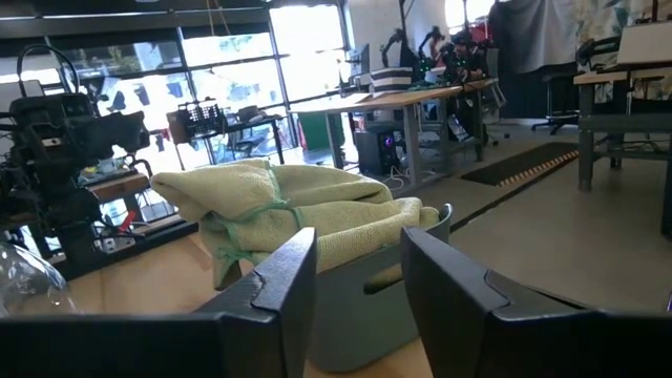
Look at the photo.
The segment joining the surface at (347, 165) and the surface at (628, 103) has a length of 273 cm.
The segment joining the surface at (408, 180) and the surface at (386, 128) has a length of 65 cm.
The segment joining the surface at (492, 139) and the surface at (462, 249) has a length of 286 cm.
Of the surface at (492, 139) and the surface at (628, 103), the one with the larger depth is the surface at (492, 139).
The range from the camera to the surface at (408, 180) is 349 cm.
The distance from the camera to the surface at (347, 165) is 430 cm.
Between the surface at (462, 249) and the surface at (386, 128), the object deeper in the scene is the surface at (386, 128).
